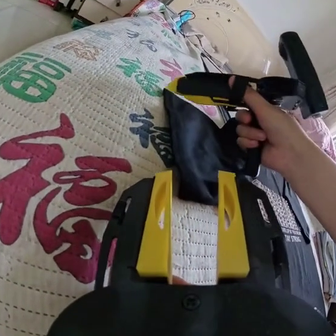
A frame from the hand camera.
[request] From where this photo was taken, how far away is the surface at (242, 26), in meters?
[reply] I'd estimate 1.404 m.
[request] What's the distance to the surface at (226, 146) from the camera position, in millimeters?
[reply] I'd say 352 mm.
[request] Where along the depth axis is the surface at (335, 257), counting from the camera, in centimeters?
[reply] It's roughly 57.4 cm from the lens.
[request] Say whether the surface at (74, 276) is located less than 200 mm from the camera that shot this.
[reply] yes
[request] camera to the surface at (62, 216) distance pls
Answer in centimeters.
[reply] The surface at (62, 216) sits about 11.4 cm away.
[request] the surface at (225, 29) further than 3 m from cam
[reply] no
